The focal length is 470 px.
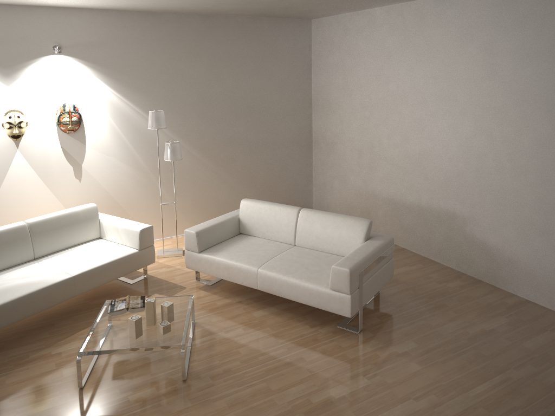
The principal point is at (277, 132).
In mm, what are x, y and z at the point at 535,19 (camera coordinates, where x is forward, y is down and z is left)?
(3987, -949, -2169)

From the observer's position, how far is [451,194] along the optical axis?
4883mm

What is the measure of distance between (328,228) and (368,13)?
2.78 meters

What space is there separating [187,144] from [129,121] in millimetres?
787

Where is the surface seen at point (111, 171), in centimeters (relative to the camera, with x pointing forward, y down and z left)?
(558, 46, 195)

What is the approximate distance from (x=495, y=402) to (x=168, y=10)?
480 cm

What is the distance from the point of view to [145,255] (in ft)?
15.2

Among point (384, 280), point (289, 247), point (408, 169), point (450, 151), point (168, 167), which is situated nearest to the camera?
point (384, 280)

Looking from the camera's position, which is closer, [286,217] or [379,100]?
[286,217]

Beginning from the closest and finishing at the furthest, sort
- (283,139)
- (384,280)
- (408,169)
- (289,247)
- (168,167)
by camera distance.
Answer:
(384,280) < (289,247) < (408,169) < (168,167) < (283,139)

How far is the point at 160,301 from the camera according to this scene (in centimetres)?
380

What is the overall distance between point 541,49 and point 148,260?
13.3 ft

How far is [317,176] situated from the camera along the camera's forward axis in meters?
6.96

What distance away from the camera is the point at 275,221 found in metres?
4.71

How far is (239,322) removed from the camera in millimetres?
3953

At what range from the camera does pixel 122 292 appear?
14.8 ft

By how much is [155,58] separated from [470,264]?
13.7ft

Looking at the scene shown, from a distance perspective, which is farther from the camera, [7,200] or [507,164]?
[7,200]

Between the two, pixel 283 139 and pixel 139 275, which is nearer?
pixel 139 275

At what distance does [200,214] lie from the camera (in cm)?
620

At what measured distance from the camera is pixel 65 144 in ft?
17.4

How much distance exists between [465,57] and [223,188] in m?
3.41

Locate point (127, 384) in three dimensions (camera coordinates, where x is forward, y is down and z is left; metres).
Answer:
(3.18, 1.69, 1.00)
